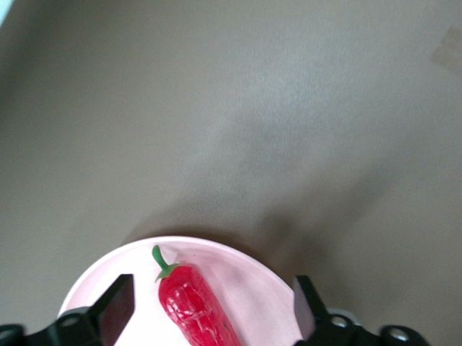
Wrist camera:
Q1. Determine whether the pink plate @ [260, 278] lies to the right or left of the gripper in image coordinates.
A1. right

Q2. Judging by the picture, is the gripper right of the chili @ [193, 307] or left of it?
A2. right

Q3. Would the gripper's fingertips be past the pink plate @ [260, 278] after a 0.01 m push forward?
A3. no

